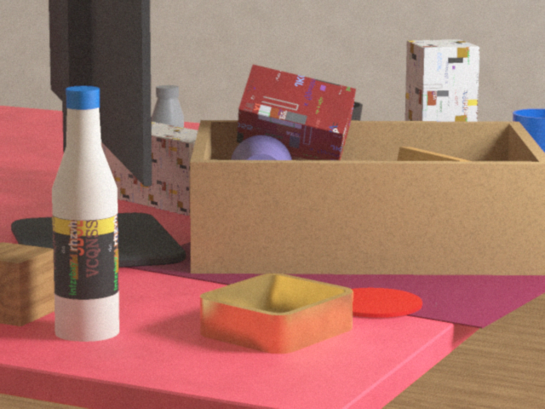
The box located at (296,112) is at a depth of 6 ft.
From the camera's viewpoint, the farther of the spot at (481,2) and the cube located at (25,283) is the spot at (481,2).
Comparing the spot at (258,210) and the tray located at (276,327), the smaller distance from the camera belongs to the tray located at (276,327).
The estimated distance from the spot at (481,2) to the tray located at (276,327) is 12 ft.
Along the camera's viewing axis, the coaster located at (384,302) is 6 ft out.
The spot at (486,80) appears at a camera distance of 17 ft.
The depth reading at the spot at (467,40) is 17 ft.
